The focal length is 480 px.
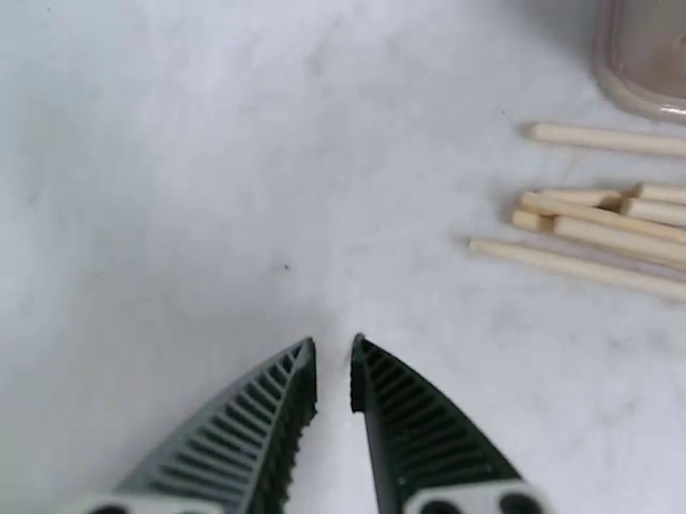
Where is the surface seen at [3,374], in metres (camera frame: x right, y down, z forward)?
(-0.098, 0.033, 0.140)

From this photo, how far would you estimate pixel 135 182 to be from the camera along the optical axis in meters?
0.150

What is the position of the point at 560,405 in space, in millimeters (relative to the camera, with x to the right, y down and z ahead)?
(59, 40, 133)

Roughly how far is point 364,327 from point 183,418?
56mm

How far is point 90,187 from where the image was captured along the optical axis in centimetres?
15.0

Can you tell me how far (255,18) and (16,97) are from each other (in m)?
0.081

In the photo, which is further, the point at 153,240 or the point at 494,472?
the point at 153,240

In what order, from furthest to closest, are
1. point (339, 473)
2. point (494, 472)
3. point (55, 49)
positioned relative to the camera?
point (55, 49)
point (339, 473)
point (494, 472)

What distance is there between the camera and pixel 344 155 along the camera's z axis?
0.149 m

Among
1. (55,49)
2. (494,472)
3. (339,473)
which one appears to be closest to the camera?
(494,472)

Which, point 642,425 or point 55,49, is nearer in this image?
point 642,425

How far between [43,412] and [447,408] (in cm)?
11.3

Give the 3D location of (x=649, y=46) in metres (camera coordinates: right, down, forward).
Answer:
(0.092, -0.064, 0.146)

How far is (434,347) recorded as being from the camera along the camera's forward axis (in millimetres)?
137

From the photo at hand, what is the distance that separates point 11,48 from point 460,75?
0.148 metres

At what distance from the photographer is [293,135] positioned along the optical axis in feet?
0.495

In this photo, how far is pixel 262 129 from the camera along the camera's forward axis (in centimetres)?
15.2

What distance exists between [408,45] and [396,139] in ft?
0.106

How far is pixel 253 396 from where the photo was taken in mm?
106

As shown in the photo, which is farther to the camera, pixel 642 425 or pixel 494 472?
pixel 642 425

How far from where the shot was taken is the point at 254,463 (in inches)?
3.38

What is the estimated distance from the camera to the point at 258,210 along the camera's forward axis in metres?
0.147

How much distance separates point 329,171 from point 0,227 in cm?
10.2
